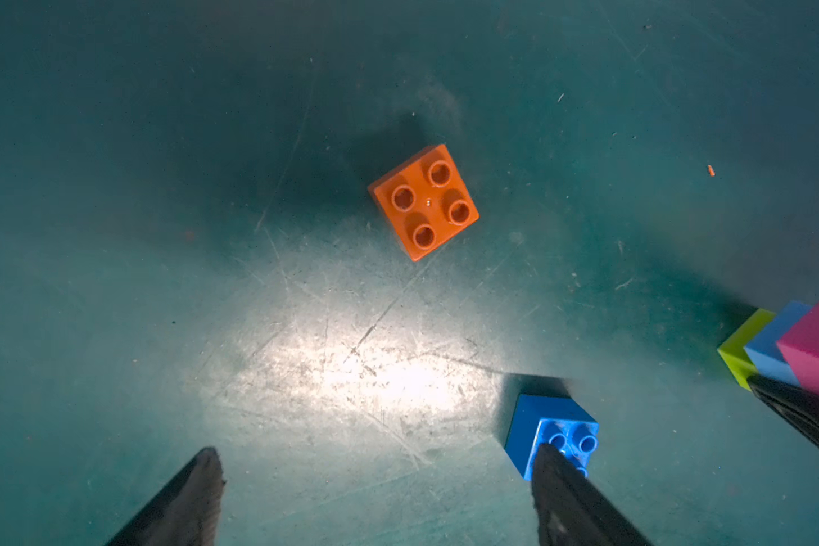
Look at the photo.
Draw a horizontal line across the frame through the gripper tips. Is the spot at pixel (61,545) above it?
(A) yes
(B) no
(B)
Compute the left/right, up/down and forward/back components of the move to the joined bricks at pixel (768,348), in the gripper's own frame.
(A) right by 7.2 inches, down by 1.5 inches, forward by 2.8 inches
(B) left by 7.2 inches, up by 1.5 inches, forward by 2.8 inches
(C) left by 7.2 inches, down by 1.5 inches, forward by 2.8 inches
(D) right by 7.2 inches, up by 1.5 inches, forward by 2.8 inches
(A)
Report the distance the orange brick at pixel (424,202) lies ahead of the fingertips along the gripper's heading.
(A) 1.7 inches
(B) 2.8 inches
(B)
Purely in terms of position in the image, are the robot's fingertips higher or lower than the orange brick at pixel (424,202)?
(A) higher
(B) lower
(B)
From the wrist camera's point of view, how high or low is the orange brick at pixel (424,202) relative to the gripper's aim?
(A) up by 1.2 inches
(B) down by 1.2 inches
(A)
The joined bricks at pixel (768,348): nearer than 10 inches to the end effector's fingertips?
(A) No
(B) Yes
(B)
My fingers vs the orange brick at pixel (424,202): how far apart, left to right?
right by 0.7 inches
